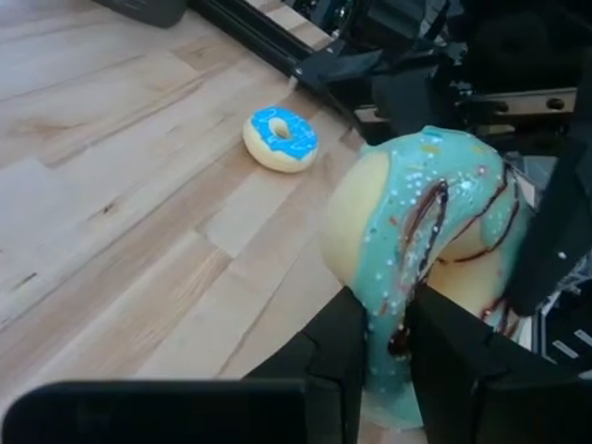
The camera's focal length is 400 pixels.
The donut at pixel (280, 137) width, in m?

Around 0.078 meters.

